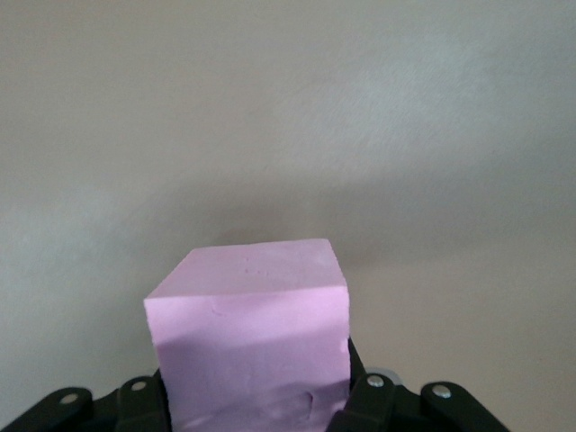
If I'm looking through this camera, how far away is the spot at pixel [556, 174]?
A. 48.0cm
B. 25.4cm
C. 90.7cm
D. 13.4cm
B
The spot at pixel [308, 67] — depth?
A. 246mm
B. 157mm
A
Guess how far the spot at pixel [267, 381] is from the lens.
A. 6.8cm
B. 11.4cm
B
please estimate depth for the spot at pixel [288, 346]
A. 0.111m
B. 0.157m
A
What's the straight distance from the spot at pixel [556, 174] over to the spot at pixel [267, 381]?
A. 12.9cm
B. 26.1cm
B
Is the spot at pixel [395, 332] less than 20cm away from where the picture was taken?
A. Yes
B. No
B
